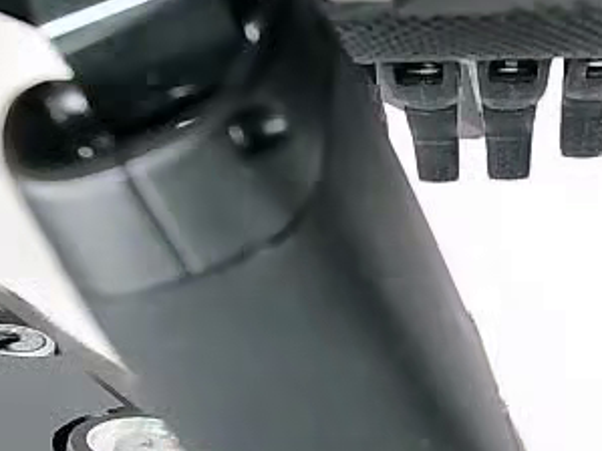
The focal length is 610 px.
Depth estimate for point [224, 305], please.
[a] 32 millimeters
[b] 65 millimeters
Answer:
b
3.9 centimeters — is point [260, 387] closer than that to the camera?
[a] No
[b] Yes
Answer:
a
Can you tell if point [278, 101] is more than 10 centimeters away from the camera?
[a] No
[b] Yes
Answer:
a
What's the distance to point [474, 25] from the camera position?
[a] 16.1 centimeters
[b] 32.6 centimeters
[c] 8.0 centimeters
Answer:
c
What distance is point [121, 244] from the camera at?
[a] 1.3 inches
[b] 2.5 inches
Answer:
b
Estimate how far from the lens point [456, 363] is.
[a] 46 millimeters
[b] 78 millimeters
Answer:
b
